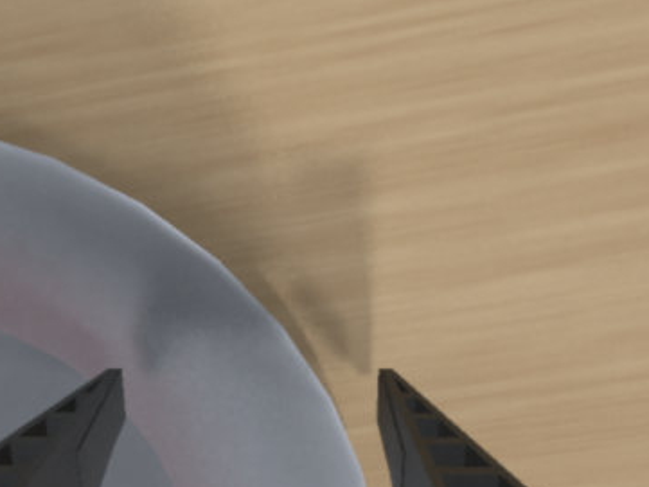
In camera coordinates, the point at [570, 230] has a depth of 6.7 inches.
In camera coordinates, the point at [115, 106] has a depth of 6.2 inches.
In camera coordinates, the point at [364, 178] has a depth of 6.5 inches.
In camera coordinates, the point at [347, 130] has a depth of 6.4 inches.
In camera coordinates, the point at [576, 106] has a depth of 6.3 inches.
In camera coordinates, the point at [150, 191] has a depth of 6.5 inches.
